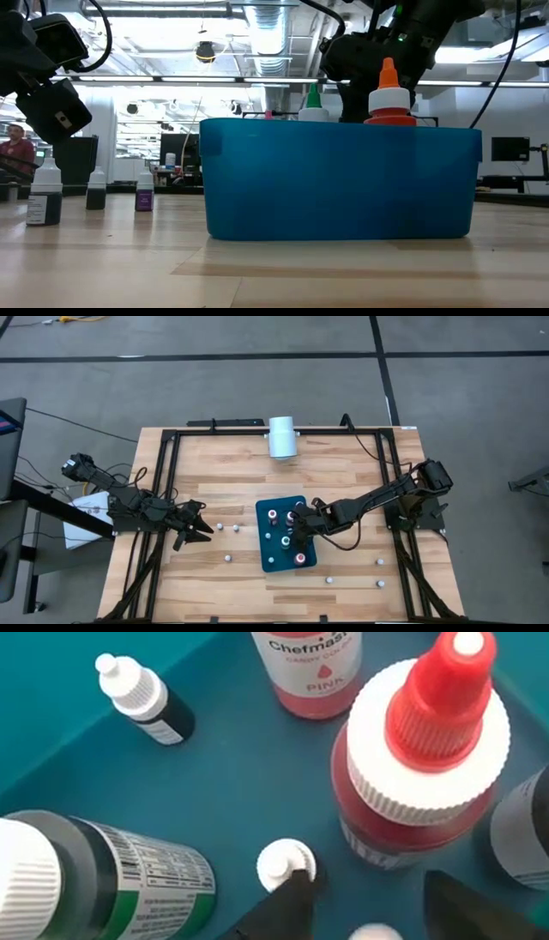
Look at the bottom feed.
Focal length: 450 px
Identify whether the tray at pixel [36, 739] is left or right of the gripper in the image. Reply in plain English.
Should be left.
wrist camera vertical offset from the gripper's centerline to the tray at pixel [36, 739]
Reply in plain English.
I'd say 2.0 cm up.
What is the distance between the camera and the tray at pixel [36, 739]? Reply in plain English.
It's roughly 17.4 cm from the lens.
